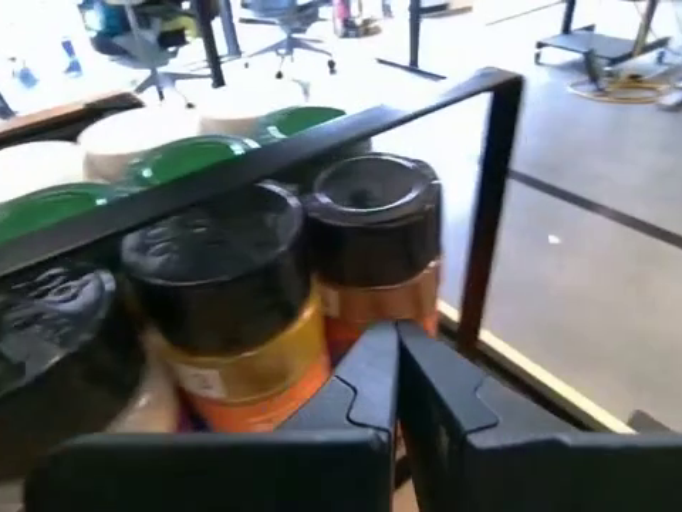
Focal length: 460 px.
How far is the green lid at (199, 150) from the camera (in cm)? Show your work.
True size ≈ 3.8 cm
Endpoints: (129, 177), (240, 136)
Size in pixels = sqrt((240 - 129)^2 + (177 - 136)^2) = 118 px
Distance = focal length * true size / size in pixels = 460 * 3.8 / 118 = 14.8 cm
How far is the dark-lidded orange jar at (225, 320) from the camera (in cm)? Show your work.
True size ≈ 4.2 cm
Endpoints: (158, 349), (311, 284)
Size in pixels = sqrt((311 - 158)^2 + (349 - 284)^2) = 166 px
Distance = focal length * true size / size in pixels = 460 * 4.2 / 166 = 11.6 cm
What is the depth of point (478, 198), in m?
0.159
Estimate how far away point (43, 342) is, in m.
0.092
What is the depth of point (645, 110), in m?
2.363
